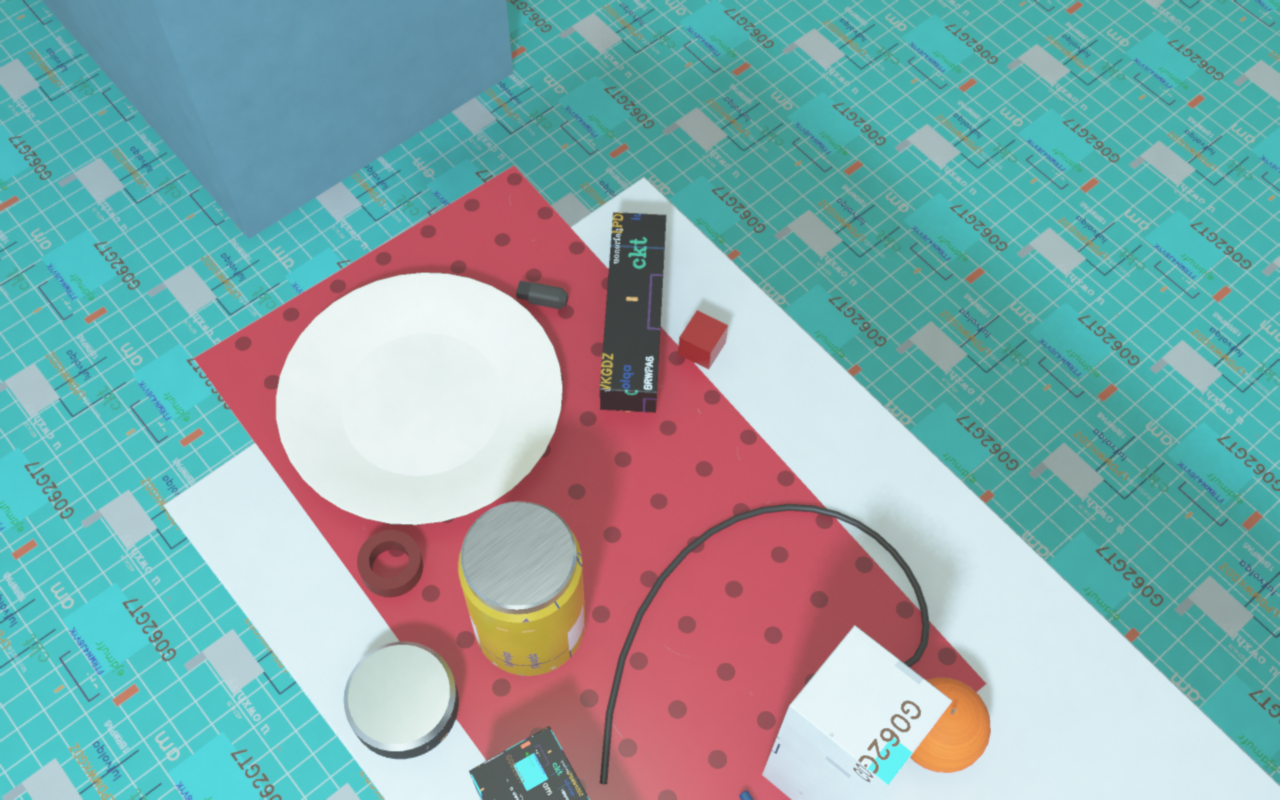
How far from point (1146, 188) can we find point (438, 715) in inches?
71.03

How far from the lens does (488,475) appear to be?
3.870 ft

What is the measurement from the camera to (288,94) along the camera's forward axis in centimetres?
215.8

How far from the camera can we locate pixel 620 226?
49.95 inches

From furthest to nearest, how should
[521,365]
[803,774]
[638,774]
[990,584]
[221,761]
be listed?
[221,761] → [521,365] → [990,584] → [638,774] → [803,774]

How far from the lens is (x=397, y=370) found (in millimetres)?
1236

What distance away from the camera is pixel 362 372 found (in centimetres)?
123.4

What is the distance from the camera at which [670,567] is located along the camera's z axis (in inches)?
45.32

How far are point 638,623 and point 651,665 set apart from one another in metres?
0.04

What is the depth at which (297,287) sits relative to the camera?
230.3cm

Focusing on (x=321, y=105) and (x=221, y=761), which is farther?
(x=321, y=105)

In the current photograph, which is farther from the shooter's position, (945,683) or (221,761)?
(221,761)

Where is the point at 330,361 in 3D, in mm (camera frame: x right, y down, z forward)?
(-270, -34, 1231)

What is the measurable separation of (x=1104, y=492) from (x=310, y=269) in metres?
1.31

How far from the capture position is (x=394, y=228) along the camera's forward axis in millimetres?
2360

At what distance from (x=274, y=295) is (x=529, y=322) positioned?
1.17 meters

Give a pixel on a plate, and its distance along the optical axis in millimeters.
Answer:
(419, 398), 1223 millimeters

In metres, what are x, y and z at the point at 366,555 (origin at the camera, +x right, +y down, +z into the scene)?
(-0.221, 0.126, 1.138)
